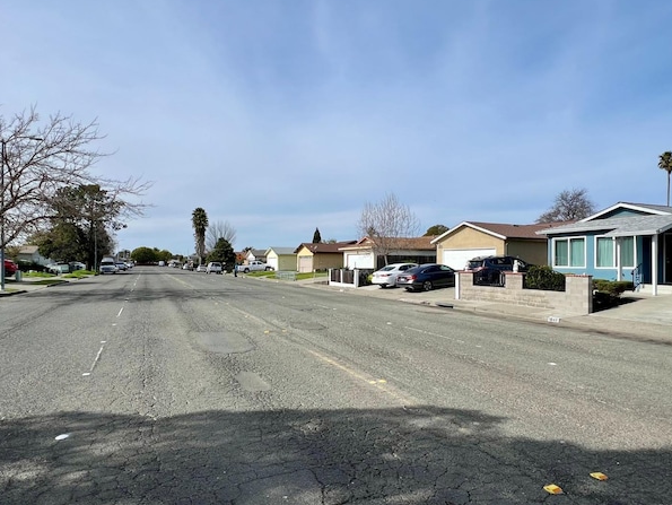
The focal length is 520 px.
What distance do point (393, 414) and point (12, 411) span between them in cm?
413

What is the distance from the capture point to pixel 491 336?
38.7 feet

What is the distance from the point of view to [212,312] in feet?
53.3

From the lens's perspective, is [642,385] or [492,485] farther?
[642,385]

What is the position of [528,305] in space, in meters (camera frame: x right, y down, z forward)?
(7.21, 2.00, 19.36)

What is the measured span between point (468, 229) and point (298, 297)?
689 inches

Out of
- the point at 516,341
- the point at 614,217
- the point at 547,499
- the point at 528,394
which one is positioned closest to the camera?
the point at 547,499

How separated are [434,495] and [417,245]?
152 ft

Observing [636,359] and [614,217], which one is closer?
[636,359]

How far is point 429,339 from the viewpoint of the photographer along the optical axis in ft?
35.9

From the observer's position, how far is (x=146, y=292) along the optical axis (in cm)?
2699

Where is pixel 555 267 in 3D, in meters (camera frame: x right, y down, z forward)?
(11.35, 0.77, 26.72)

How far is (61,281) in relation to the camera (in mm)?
40704

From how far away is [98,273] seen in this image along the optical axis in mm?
69651

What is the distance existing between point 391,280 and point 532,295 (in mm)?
12489

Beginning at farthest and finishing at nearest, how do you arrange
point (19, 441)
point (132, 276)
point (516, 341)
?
1. point (132, 276)
2. point (516, 341)
3. point (19, 441)

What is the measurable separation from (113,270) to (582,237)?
205 ft

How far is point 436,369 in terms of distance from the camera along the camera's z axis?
7.77m

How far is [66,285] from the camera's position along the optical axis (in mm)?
36983

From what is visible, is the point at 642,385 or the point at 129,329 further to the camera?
the point at 129,329

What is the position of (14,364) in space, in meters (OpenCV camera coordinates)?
(-5.05, 1.76, 8.10)

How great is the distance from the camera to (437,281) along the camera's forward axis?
28.6 m

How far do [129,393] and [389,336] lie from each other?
6.20 meters
